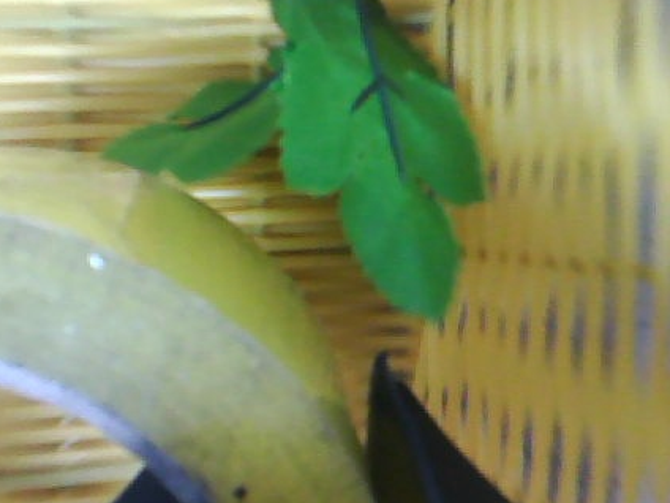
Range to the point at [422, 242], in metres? 0.13
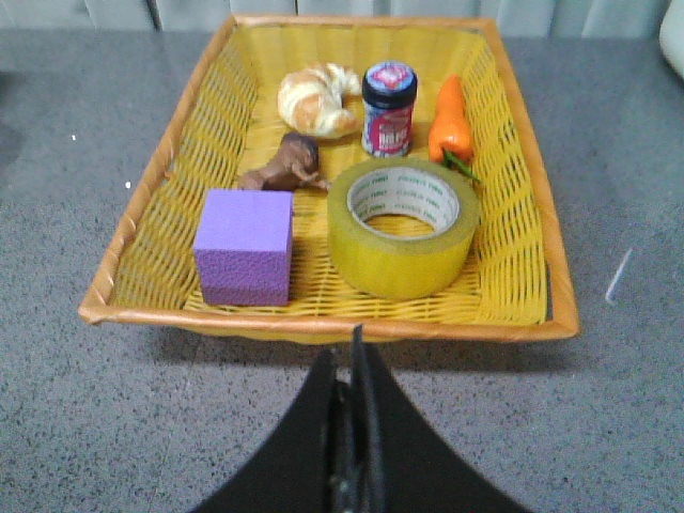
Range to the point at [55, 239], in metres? 0.44
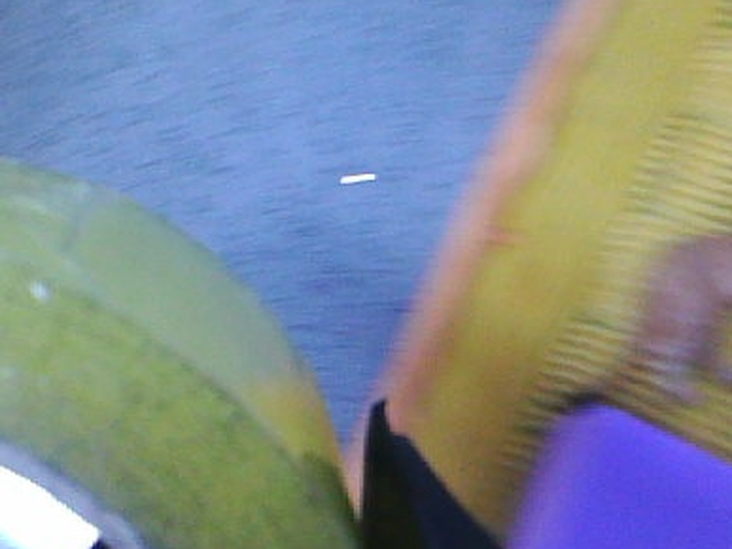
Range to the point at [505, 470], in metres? 0.33
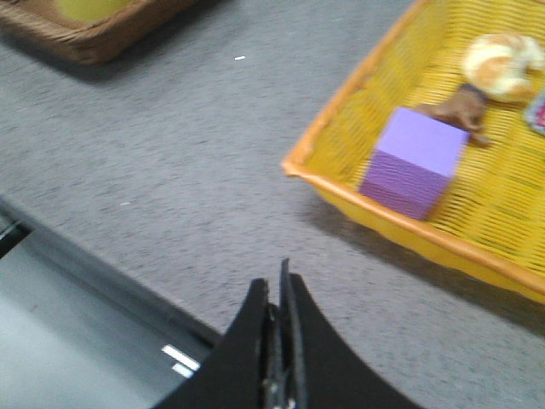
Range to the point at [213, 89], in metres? 0.48
